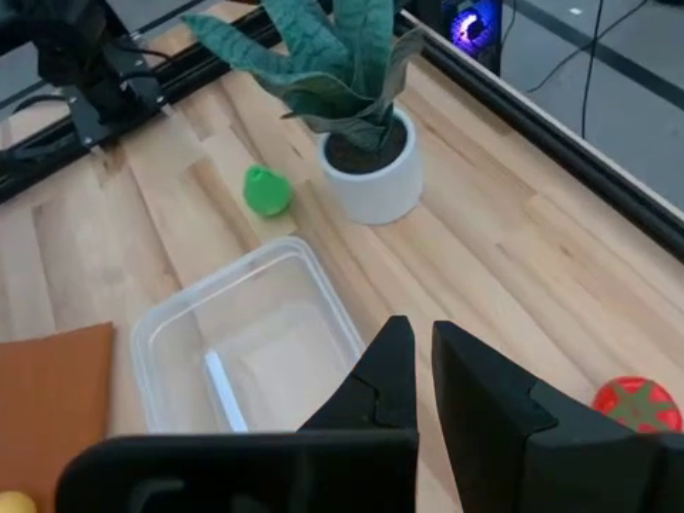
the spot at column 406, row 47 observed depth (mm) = 288
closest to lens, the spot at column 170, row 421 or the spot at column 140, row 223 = spot at column 170, row 421
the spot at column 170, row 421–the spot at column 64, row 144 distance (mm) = 436
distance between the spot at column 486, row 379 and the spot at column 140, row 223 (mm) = 556
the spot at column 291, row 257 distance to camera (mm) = 421
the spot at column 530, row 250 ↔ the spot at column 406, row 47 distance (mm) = 223
